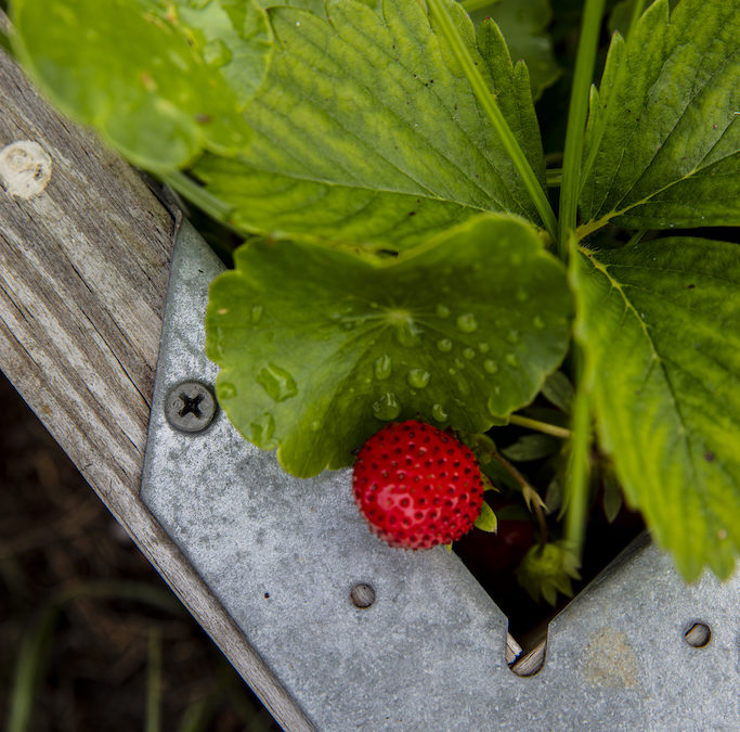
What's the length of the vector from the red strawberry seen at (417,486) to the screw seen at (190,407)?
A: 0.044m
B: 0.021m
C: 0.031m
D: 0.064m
A

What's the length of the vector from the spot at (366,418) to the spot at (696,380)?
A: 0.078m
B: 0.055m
B

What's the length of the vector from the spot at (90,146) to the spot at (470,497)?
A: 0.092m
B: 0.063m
A

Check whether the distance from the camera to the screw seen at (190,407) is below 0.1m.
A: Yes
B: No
B

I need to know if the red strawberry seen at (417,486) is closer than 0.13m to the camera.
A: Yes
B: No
B

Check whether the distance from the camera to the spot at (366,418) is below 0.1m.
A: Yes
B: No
B

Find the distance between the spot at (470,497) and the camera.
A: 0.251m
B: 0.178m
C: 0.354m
B

